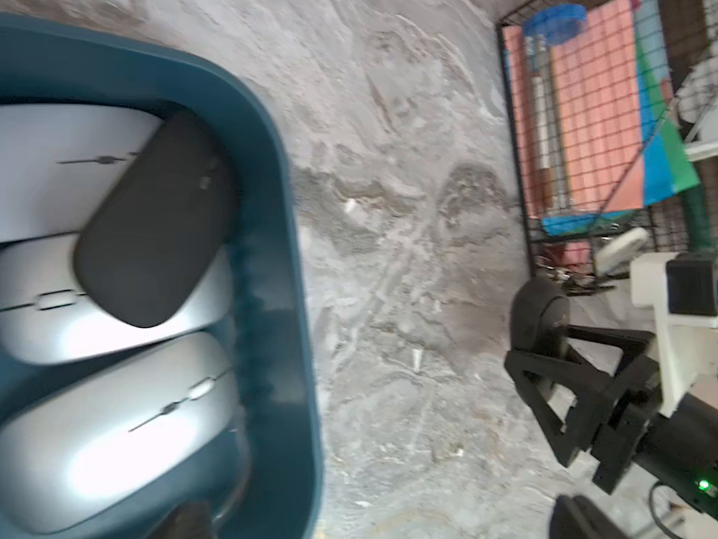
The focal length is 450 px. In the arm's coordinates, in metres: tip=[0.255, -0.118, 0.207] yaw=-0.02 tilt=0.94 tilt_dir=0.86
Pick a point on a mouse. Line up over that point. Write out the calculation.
Mouse: at (117, 428)
Where the gripper would land: (151, 424)
Offset right in the picture ≈ -0.015 m
Offset up in the picture ≈ 0.000 m
Picture right, in the arm's axes = (cos(yaw), sin(yaw)) = (cos(-0.02), sin(-0.02)) = (1.000, -0.020)
Picture up, in the arm's axes = (-sin(yaw), cos(yaw)) = (0.020, 1.000)
Move = offset right × picture right + offset up × picture up = -0.015 × (1.000, -0.020) + 0.000 × (0.020, 1.000) = (-0.015, 0.000) m
New position = tip + move = (0.255, -0.118) + (-0.015, 0.000) = (0.240, -0.118) m
Length of the move = √((-0.015)² + 0.000²) = 0.015 m
Lined up already (within 0.02 m)? 0.015 < 0.02, so yes
